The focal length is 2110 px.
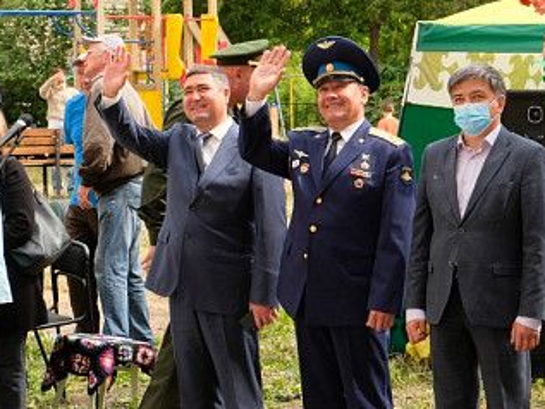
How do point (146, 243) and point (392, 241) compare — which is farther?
point (146, 243)

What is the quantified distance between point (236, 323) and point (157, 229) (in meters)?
1.78

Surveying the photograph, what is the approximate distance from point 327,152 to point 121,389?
4332mm

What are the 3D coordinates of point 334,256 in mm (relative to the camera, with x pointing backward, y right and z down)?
(-9323, 274, 232)

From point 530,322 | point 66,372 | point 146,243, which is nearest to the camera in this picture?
point 530,322

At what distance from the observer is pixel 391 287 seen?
30.1 feet

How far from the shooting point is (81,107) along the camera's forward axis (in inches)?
584

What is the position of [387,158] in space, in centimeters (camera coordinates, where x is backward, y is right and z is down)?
(-931, 51, -20)

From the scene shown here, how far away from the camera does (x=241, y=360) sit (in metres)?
10.0

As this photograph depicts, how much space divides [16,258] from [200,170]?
1.79m

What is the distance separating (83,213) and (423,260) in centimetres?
506

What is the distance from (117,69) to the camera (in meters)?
9.89

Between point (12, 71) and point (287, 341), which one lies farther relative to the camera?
point (12, 71)

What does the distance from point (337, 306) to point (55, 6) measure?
4050cm

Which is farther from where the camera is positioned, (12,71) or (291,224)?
(12,71)

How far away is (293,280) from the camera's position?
31.0ft

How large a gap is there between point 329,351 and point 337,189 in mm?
772

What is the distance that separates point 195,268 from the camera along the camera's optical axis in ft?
32.8

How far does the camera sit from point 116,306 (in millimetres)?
12917

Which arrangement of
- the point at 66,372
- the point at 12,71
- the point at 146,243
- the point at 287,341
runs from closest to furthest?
the point at 66,372, the point at 287,341, the point at 146,243, the point at 12,71

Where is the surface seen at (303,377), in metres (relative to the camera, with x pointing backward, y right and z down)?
(-9.64, 0.14, 0.79)

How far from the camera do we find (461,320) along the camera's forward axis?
8730 mm

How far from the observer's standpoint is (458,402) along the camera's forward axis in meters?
8.80
